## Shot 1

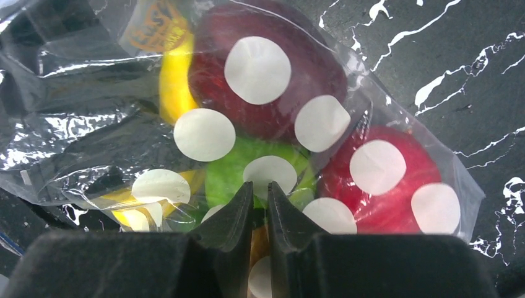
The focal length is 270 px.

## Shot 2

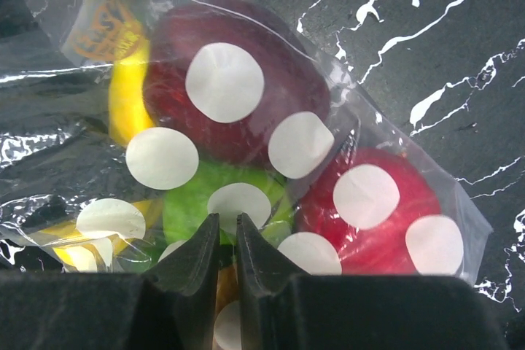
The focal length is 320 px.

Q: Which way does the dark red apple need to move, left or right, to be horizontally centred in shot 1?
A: Left.
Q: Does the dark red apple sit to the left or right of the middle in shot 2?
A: Right.
